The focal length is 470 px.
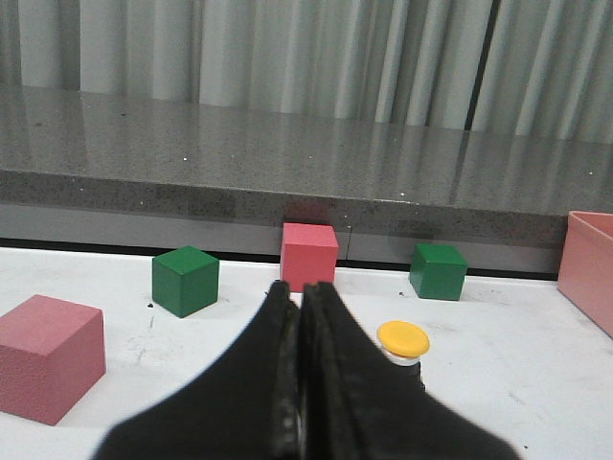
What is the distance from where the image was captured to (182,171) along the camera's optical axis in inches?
23.72

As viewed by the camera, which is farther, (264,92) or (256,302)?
(264,92)

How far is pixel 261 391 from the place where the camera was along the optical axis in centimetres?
6.9

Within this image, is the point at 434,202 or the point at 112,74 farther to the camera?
the point at 112,74

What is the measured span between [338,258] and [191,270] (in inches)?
8.43

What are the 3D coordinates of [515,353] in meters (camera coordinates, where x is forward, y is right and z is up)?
(0.468, 0.206, -0.143)

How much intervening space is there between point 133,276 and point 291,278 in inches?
6.96

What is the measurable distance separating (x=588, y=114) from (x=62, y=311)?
4.427 ft

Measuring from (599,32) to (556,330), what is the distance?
3.165 ft

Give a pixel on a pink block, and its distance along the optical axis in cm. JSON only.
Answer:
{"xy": [46, 355], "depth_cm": 30.7}

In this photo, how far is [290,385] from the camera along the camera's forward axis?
0.251ft

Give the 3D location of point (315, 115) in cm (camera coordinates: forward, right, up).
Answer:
(120.6, 2.1, 23.9)

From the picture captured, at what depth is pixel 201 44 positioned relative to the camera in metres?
1.118

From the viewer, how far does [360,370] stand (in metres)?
0.078

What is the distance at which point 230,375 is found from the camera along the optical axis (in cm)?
7.5

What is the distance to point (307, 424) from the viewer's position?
0.093 m

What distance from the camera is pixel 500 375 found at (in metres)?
0.432

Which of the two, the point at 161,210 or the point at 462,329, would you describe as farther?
the point at 161,210
